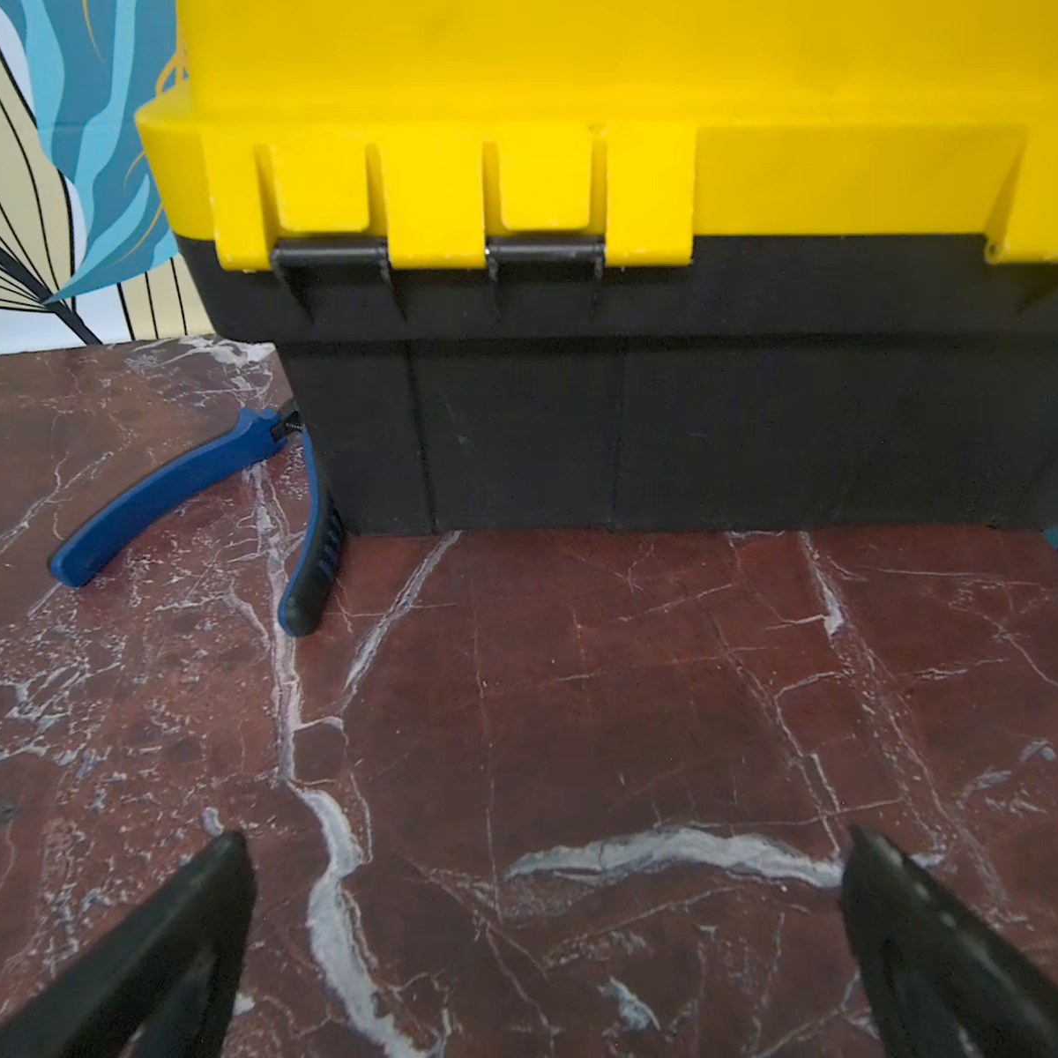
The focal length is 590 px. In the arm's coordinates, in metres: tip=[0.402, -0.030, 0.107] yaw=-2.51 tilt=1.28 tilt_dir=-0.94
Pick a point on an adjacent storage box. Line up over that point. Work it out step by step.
Adjacent storage box: at (656, 262)
Spot straight below the gripper: (548, 997)
Gap right in the picture: about 0.027 m
Gap up in the picture: about 0.119 m
Picture right, in the arm's axes = (cos(yaw), sin(yaw)) = (cos(-2.51), sin(-2.51)) = (-0.807, -0.590)
Picture up, in the arm's axes = (-sin(yaw), cos(yaw)) = (0.590, -0.807)
Move = gap right * picture right + gap up * picture up = 0.027 * (-0.807, -0.590) + 0.119 * (0.590, -0.807) = (0.048, -0.112) m
New position = tip + move = (0.402, -0.030) + (0.048, -0.112) = (0.450, -0.142) m
Distance to move = sqrt(0.048^2 + (-0.112)^2) = 0.122 m
Lined up already (within 0.02 m)? 0.122 >= 0.02, so no
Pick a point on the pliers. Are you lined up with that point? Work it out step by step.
Pliers: at (262, 431)
Spot straight below the gripper: (548, 997)
Gap right in the picture: about -0.140 m
Gap up in the picture: about 0.204 m
Picture right, in the arm's axes = (cos(yaw), sin(yaw)) = (cos(-2.51), sin(-2.51)) = (-0.807, -0.590)
Picture up, in the arm's axes = (-sin(yaw), cos(yaw)) = (0.590, -0.807)
Move = gap right * picture right + gap up * picture up = -0.140 * (-0.807, -0.590) + 0.204 * (0.590, -0.807) = (0.233, -0.082) m
New position = tip + move = (0.402, -0.030) + (0.233, -0.082) = (0.635, -0.112) m
Distance to move = sqrt(0.233^2 + (-0.082)^2) = 0.247 m
Lined up (within 0.02 m)? 0.247 >= 0.02, so no
